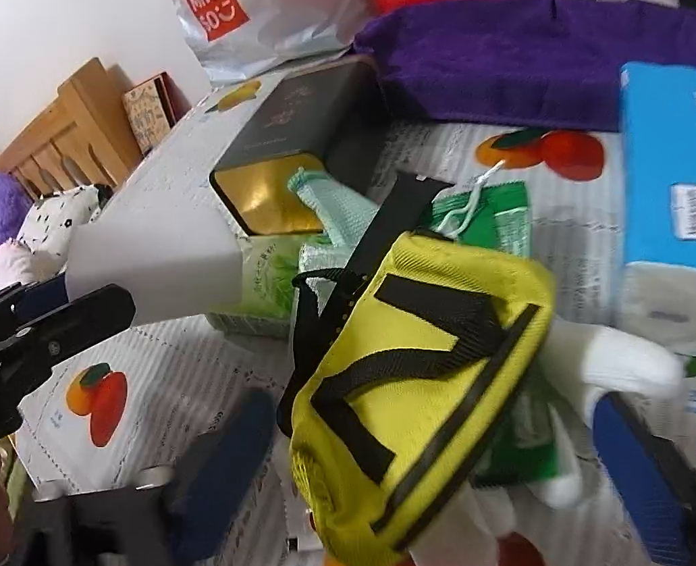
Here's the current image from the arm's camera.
Which is nearer in depth, the point at (140, 56) or the point at (651, 262)?
(A) the point at (651, 262) (B) the point at (140, 56)
(A)

Depth estimate for the point at (221, 211), please.
(A) 45.1 cm (B) 32.0 cm (C) 22.7 cm
(B)

Estimate how far from the lens the point at (110, 144) is.
(A) 328.0 cm (B) 84.7 cm (C) 166.7 cm (D) 43.0 cm
(B)

